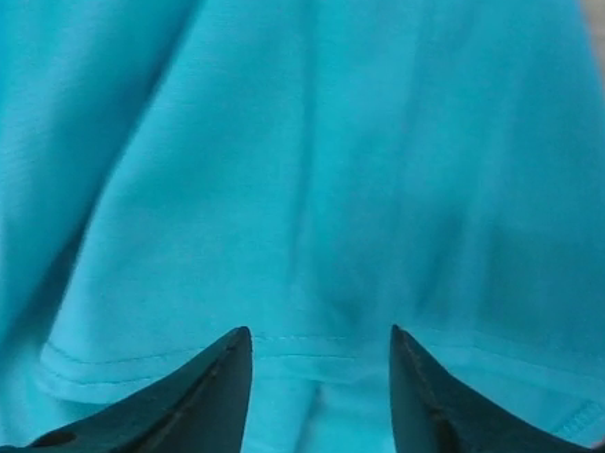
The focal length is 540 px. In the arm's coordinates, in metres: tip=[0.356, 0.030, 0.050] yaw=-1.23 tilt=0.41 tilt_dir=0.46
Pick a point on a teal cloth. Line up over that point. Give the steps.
Teal cloth: pixel (156, 149)
Going straight down, the gripper lands at: (327, 285)
Offset right in the picture: about -0.047 m
Offset up in the picture: about 0.046 m
Picture right, in the arm's axes = (cos(yaw), sin(yaw)) = (cos(-1.23), sin(-1.23)) = (0.334, -0.942)
Picture up, in the arm's axes = (-sin(yaw), cos(yaw)) = (0.942, 0.334)
Move = offset right * picture right + offset up * picture up = -0.047 * (0.334, -0.942) + 0.046 * (0.942, 0.334) = (0.028, 0.060) m
Target = tip + move = (0.356, 0.030) + (0.028, 0.060) = (0.384, 0.090) m
Distance to move = sqrt(0.028^2 + 0.060^2) = 0.066 m
Already lined up (within 0.02 m)? 0.066 >= 0.02, so no
